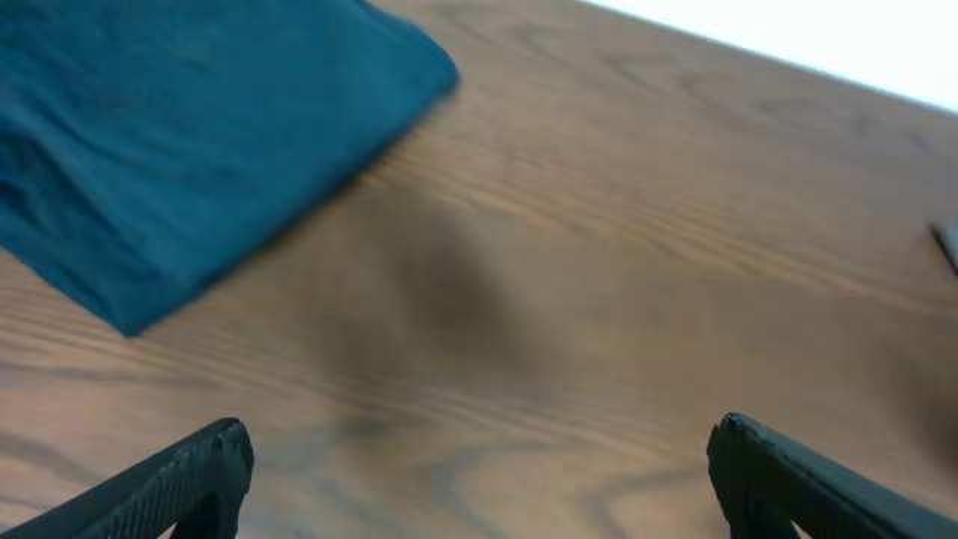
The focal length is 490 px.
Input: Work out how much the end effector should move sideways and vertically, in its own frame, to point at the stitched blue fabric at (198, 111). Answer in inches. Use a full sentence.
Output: The alignment correction needed for the stitched blue fabric at (198, 111) in the gripper's own frame is 7.3 in to the left and 1.1 in up.
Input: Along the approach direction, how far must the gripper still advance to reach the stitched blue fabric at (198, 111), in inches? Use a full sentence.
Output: The gripper's remaining advance to be level with the stitched blue fabric at (198, 111) is 10.0 in.
